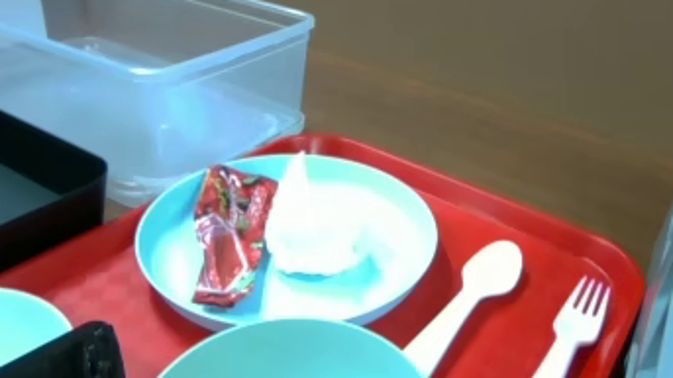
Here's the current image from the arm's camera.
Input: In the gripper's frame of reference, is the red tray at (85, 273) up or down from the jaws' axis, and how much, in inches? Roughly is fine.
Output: 6 inches down
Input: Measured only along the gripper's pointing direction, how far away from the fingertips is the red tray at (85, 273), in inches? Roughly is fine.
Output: Approximately 9 inches
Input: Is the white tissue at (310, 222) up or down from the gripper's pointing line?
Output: Down
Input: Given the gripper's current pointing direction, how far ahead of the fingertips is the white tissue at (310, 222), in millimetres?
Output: Approximately 264 millimetres
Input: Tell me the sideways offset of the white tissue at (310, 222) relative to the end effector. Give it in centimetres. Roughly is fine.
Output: 7 centimetres to the left
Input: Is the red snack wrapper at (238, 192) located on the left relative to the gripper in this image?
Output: Yep
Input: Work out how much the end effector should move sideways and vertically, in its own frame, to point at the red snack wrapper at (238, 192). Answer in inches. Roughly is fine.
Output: 5 inches to the left, then 6 inches down
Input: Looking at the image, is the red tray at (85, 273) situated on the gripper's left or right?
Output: Left
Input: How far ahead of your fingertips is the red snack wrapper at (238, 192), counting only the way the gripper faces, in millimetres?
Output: Approximately 302 millimetres
